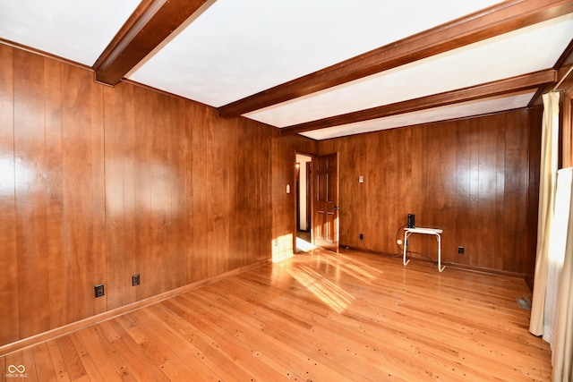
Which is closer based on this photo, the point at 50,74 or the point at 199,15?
the point at 199,15

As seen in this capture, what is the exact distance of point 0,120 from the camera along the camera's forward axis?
2.01m

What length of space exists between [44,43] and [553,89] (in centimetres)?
479

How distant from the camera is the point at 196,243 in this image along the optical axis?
3.45m

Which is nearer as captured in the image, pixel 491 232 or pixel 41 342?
pixel 41 342

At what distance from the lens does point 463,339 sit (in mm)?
2217

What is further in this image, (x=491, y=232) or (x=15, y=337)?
(x=491, y=232)

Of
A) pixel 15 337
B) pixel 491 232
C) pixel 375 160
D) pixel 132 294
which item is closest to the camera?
pixel 15 337

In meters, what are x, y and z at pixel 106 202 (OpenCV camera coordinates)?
(-1.98, 0.13, 2.59)

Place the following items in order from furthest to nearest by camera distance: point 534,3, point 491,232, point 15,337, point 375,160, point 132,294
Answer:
point 375,160
point 491,232
point 132,294
point 15,337
point 534,3

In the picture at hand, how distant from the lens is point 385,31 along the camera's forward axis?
189 centimetres

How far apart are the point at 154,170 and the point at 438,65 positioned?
11.3ft

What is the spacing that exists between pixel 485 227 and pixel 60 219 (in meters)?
5.94

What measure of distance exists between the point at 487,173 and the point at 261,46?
4251mm

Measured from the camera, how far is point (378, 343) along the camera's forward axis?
2176 mm

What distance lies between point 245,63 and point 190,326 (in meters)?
2.78

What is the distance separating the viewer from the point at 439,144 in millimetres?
4434

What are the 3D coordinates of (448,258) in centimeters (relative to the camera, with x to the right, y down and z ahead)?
(301, 127, 436)

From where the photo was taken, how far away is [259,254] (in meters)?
4.44

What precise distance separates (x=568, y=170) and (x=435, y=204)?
8.34 feet

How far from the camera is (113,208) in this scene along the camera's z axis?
2.63 metres

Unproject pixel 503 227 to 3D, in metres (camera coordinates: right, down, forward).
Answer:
(3.62, 0.61, 3.91)

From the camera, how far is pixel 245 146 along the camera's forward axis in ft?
13.7
